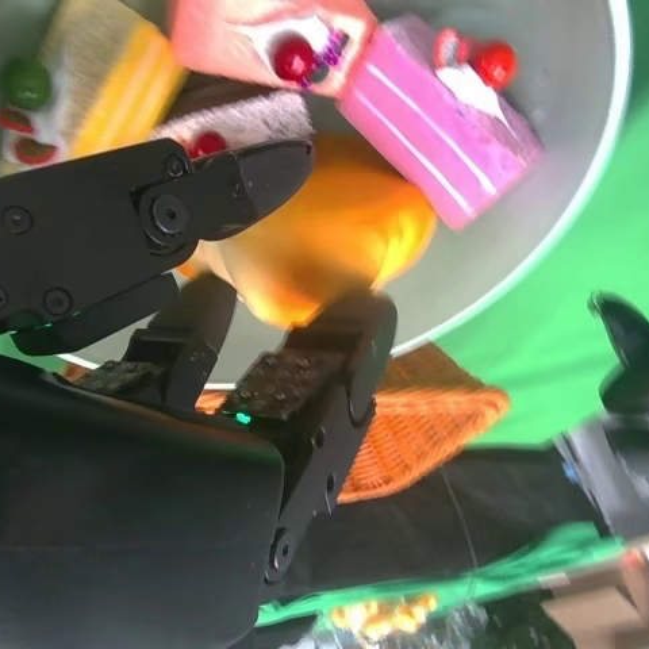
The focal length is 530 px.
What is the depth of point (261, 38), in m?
0.159
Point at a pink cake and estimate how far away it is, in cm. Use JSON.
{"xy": [450, 135], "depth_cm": 17.2}
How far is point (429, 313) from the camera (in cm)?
23.0
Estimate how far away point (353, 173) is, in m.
0.181
